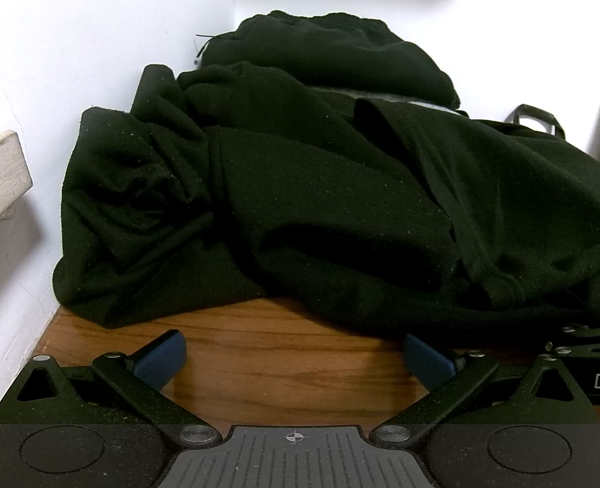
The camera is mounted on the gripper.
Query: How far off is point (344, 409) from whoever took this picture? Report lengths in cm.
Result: I'd estimate 12.8 cm.
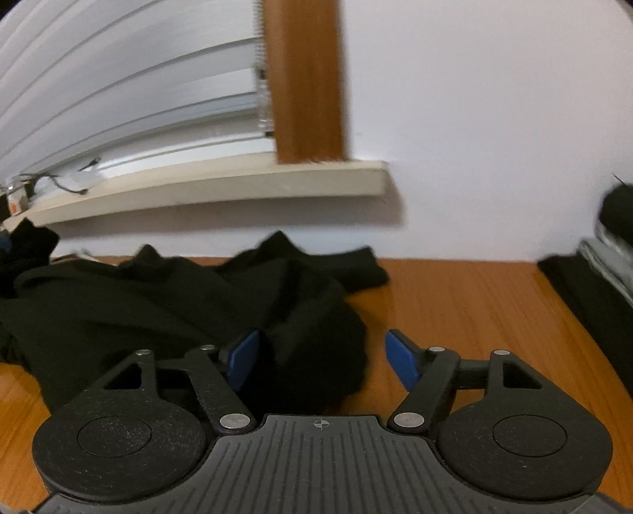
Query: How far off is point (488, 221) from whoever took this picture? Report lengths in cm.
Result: I'd estimate 29.7 cm.
